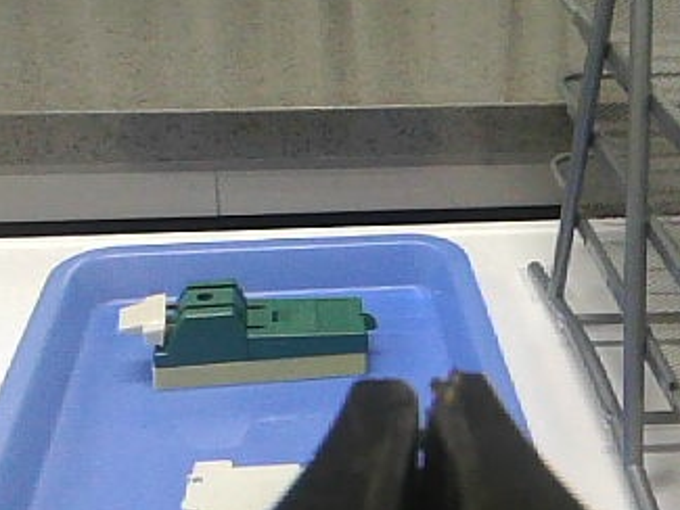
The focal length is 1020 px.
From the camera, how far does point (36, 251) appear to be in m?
0.745

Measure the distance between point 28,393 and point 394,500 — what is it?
1.593 ft

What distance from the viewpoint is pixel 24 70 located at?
81.0cm

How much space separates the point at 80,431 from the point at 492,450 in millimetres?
488

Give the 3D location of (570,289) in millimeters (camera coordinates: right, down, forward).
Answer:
(151, 23, 664)

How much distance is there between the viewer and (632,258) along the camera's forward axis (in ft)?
1.532

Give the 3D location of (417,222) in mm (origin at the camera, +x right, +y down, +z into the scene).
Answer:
(59, -25, 781)

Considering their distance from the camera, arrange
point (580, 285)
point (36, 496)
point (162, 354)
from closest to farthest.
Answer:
1. point (36, 496)
2. point (162, 354)
3. point (580, 285)

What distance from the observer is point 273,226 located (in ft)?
2.563

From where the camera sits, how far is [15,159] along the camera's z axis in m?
0.742

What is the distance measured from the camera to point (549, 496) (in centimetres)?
8.9

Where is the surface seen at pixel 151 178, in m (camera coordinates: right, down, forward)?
(-0.136, -0.056, 0.755)

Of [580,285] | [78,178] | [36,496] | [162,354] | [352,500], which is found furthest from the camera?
[78,178]

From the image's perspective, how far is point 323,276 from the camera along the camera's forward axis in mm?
680

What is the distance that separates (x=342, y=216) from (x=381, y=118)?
8.8cm

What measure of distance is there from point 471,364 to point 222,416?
0.454ft

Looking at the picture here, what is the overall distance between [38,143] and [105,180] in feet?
0.171

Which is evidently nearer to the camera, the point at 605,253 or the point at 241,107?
the point at 605,253

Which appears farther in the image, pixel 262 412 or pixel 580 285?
pixel 580 285

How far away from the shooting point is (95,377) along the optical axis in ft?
1.974

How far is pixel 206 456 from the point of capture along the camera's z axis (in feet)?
1.757

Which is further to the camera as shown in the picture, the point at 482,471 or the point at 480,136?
the point at 480,136

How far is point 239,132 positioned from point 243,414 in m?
0.243
